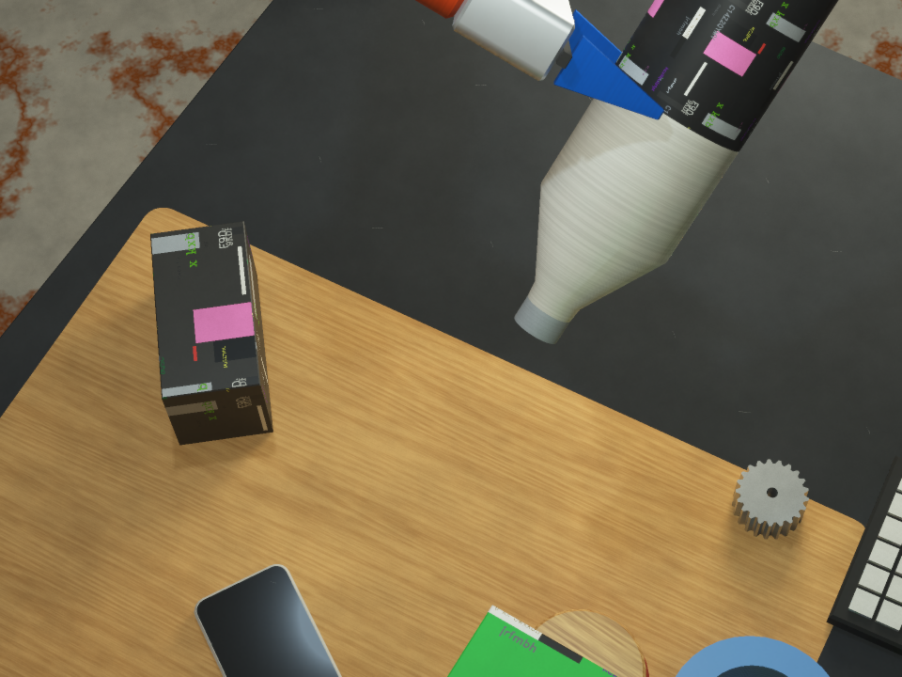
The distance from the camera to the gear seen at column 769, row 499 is 118.4cm.
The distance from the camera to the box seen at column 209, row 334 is 119.8cm.
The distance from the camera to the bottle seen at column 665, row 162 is 98.0cm.
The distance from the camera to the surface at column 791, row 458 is 122.4cm.
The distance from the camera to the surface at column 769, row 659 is 110.6cm.
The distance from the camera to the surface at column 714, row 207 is 132.5cm.
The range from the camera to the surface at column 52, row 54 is 247.0cm.
